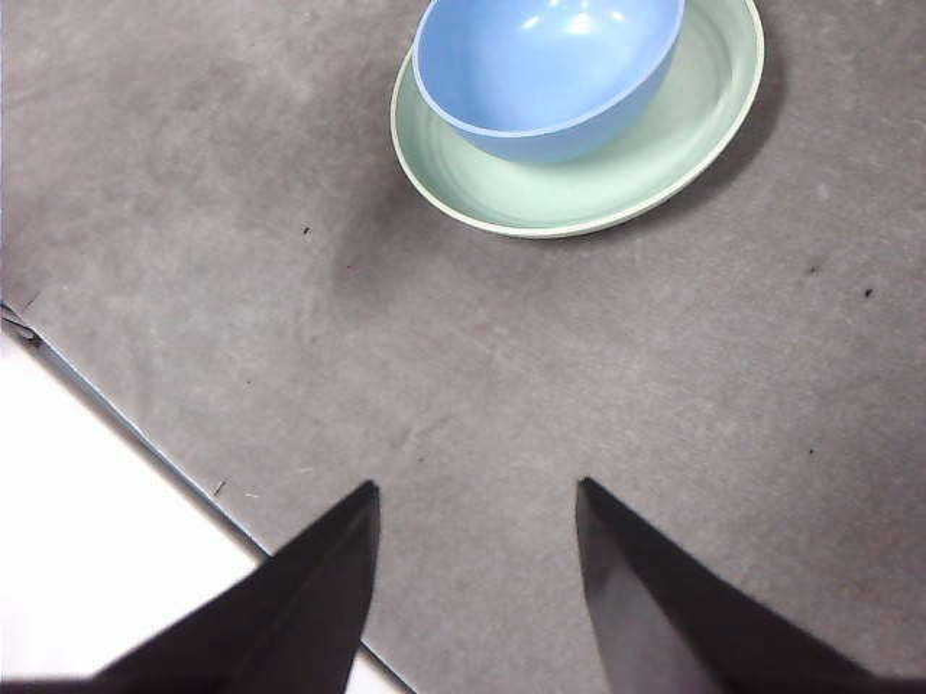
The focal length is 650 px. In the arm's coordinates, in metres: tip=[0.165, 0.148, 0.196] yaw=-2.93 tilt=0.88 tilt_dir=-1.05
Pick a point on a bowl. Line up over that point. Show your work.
Bowl: pixel (543, 73)
Going straight down, the gripper lands at: (619, 592)
Gap right in the image: about -0.013 m
Gap up in the image: about 0.278 m
Image right, in the arm's axes = (cos(yaw), sin(yaw)) = (cos(-2.93), sin(-2.93)) = (-0.978, -0.210)
Image up, in the arm's axes = (-sin(yaw), cos(yaw)) = (0.210, -0.978)
Move = gap right * image right + gap up * image up = -0.013 * (-0.978, -0.210) + 0.278 * (0.210, -0.978) = (0.071, -0.269) m
New position = tip + move = (0.165, 0.148) + (0.071, -0.269) = (0.236, -0.121) m
Distance to move = sqrt(0.071^2 + (-0.269)^2) = 0.278 m
Lined up before moving (within 0.02 m)? 0.278 >= 0.02, so no
